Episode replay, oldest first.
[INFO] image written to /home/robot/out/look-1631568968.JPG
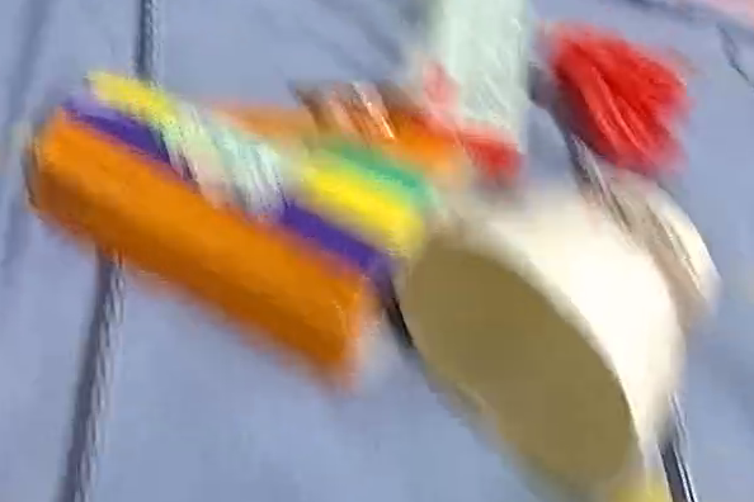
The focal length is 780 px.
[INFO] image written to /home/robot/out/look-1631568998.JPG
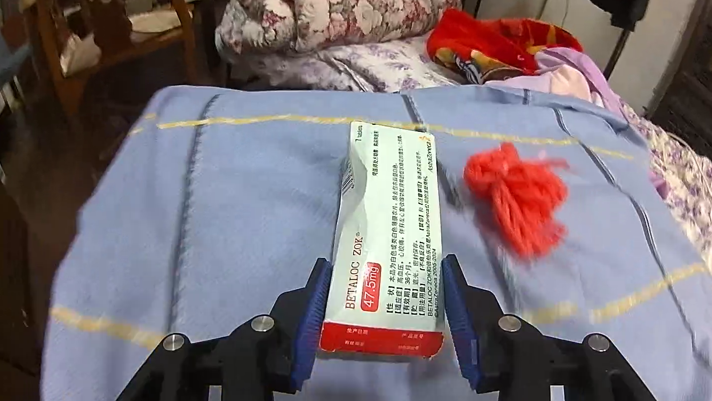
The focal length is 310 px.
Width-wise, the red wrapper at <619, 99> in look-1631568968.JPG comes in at 53 millimetres.
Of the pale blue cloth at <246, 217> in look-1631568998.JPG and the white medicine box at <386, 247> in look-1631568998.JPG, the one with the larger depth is the pale blue cloth.
